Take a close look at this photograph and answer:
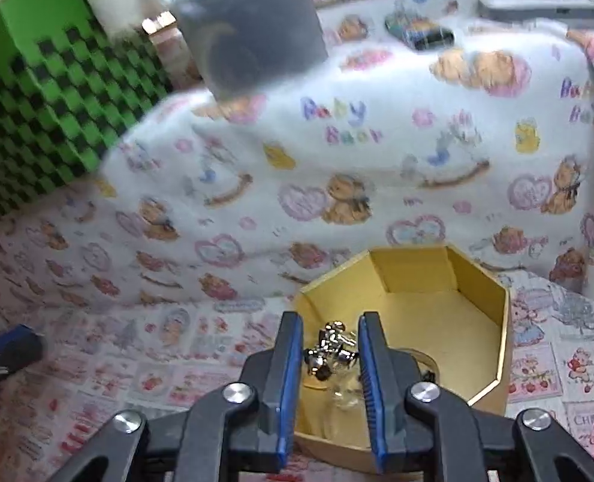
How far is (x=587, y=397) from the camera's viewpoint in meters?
0.136

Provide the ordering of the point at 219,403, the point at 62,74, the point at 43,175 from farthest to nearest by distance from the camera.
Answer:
the point at 43,175 → the point at 62,74 → the point at 219,403

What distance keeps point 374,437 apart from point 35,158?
0.815 ft

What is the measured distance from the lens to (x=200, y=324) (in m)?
0.271

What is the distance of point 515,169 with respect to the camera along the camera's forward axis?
0.163 meters

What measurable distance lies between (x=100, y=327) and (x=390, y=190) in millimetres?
289

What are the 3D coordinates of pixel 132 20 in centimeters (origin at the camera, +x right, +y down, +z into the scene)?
(-11.3, -14.3, 19.3)

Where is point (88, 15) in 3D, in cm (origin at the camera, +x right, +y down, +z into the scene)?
(-14.9, -15.2, 18.8)

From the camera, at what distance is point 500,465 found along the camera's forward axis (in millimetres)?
62

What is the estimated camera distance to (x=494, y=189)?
17.5cm

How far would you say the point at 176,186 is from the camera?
0.220 metres

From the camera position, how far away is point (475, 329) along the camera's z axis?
18.0cm

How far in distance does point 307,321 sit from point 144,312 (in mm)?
172

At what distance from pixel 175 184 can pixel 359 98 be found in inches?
4.93

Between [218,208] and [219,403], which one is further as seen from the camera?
[218,208]

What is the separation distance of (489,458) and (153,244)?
251 mm

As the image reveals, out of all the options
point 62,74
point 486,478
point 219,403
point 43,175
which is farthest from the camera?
point 43,175

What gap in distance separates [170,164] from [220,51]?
0.073 metres

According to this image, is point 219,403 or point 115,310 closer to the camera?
point 219,403

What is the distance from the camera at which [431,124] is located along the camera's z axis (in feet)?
0.514

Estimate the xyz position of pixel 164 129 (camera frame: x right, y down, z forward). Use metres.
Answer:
(-0.079, -0.065, 0.200)

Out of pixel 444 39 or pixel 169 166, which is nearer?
pixel 444 39

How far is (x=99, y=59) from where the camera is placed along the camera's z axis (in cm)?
20.4
